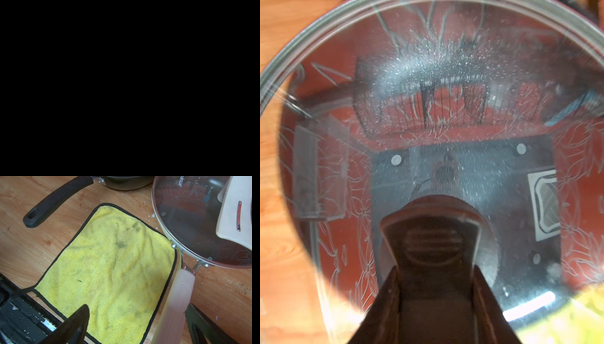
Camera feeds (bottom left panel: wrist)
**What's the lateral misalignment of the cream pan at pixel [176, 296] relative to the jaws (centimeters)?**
Estimate: 5.7 centimeters right.

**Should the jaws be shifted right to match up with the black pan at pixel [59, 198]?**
No.

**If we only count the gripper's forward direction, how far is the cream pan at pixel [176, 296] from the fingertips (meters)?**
Around 0.045 meters to go.

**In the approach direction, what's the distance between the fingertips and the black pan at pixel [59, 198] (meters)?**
0.171 meters forward.

